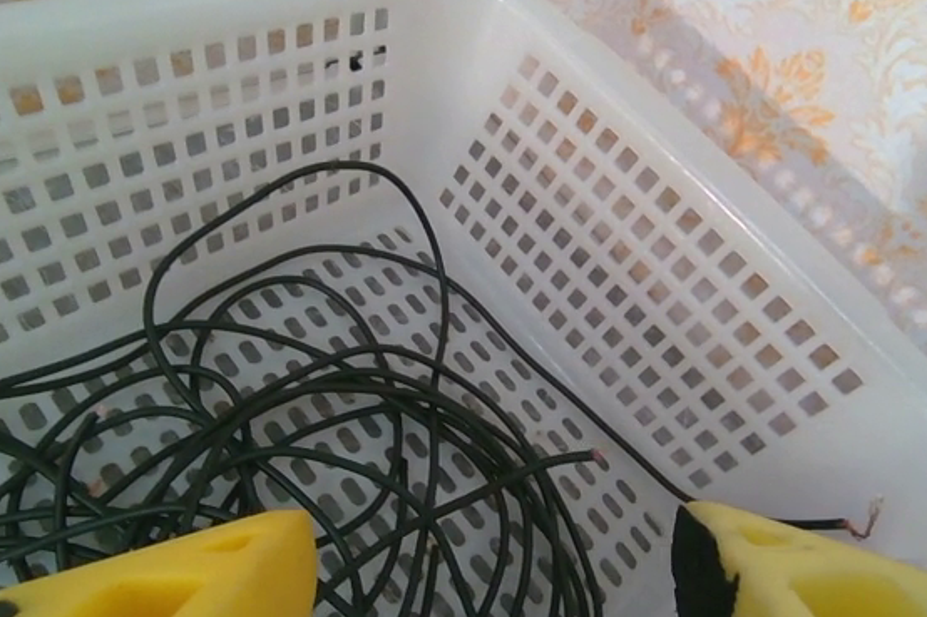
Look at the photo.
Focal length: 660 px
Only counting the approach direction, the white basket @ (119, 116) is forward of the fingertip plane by twelve centimetres.
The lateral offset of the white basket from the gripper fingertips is eleven centimetres to the left.
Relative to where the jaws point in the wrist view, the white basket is four centimetres up.
